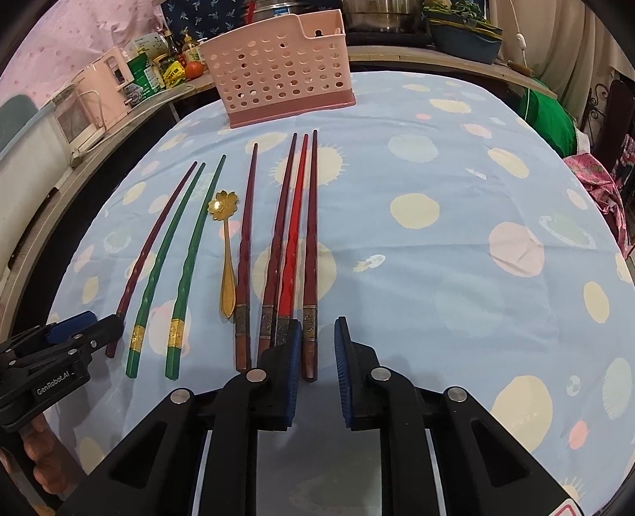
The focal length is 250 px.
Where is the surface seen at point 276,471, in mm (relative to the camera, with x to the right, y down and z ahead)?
(-20, 103, 88)

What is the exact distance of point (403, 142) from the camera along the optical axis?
212 mm

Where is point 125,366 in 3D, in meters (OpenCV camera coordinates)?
(-0.144, 0.079, 0.132)

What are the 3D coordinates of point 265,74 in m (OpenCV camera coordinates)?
(-0.067, -0.237, 0.252)

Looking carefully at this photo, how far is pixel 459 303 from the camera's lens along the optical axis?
0.12 m

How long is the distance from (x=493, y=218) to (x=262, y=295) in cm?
16.8

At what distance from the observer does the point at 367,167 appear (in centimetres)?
19.8

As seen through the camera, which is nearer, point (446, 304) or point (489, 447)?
point (489, 447)

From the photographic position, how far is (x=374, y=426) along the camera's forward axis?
62 millimetres

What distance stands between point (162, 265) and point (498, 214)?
0.27m

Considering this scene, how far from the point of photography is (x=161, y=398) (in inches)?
4.57

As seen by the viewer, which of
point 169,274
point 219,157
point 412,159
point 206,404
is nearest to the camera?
point 206,404

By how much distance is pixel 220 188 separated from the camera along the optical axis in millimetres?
224

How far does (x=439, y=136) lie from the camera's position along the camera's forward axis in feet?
0.70

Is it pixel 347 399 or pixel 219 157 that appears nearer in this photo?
pixel 347 399

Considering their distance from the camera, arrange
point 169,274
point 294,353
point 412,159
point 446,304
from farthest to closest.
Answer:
point 412,159, point 169,274, point 446,304, point 294,353

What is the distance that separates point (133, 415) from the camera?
109mm

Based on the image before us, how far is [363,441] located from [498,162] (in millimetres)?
251

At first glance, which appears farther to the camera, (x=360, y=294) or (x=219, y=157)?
(x=219, y=157)

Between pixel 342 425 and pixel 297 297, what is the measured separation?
75 millimetres

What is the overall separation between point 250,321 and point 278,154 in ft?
0.56

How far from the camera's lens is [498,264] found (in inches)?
4.97

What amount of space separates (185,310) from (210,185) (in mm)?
134
